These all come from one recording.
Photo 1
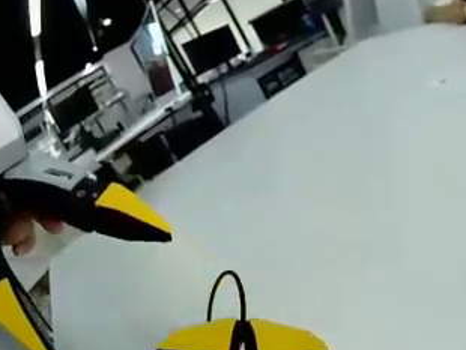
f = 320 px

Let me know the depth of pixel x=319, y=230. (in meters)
about 0.254m

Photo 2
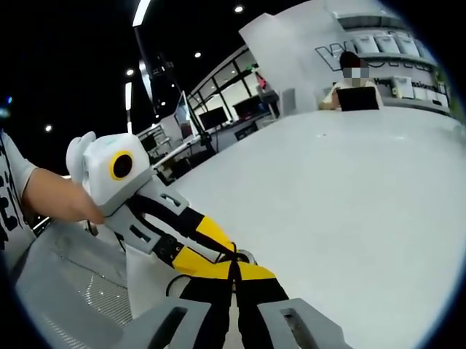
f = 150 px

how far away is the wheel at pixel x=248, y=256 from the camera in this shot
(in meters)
about 0.135m

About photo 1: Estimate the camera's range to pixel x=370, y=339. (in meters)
about 0.146m

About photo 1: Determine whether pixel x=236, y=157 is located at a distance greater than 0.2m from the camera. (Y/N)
Y

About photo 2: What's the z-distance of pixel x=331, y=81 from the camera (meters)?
about 1.461m

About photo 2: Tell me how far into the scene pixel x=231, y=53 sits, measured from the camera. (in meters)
about 2.307m

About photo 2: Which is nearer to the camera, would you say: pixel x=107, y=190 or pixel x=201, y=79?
pixel x=107, y=190

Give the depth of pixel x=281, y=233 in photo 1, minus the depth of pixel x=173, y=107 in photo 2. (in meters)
-3.944m

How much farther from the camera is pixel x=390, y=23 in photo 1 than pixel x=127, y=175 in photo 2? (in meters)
1.724m

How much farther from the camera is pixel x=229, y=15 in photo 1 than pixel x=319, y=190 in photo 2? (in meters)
3.423m

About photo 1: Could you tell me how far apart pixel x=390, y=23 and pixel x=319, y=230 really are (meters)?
about 2.194m

